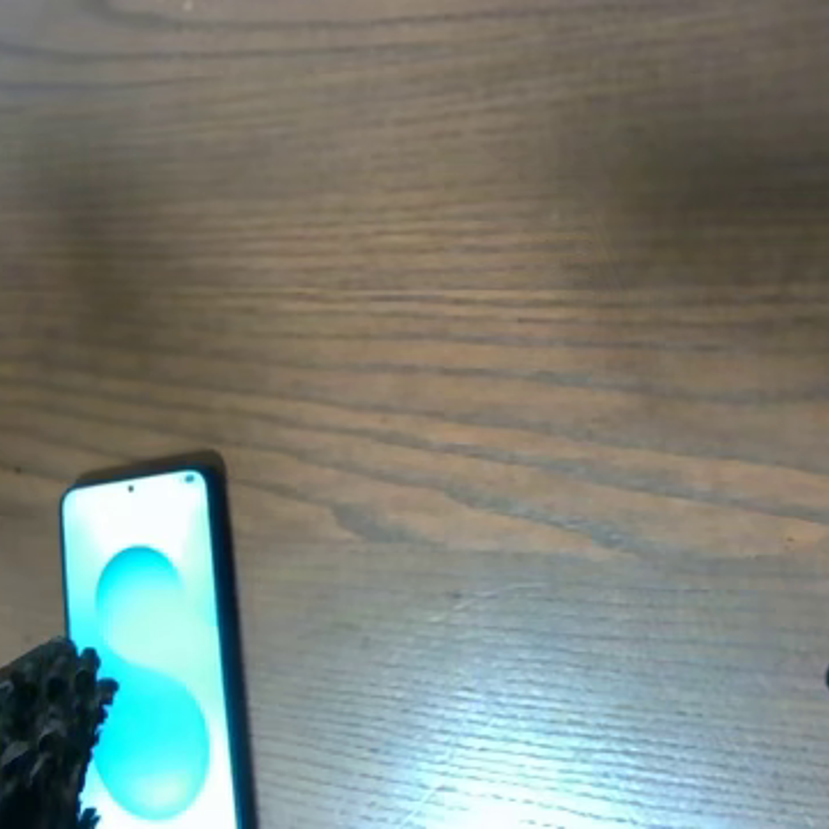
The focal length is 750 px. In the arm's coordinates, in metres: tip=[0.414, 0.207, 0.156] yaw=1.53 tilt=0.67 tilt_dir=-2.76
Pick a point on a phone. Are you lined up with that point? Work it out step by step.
Phone: pixel (146, 510)
Spot straight below the gripper: (587, 597)
Offset right in the image ≈ -0.169 m
Offset up in the image ≈ 0.028 m
Image right, in the arm's axes = (cos(yaw), sin(yaw)) = (cos(1.53), sin(1.53)) = (0.041, 0.999)
Image up, in the arm's axes = (-sin(yaw), cos(yaw)) = (-0.999, 0.041)
Move = offset right · image right + offset up · image up = -0.169 · (0.041, 0.999) + 0.028 · (-0.999, 0.041) = (-0.035, -0.168) m
New position = tip + move = (0.414, 0.207) + (-0.035, -0.168) = (0.379, 0.039) m
Distance to move = √((-0.035)² + (-0.168)²) = 0.172 m
Lined up (within 0.02 m)? 0.172 ≥ 0.02, so no
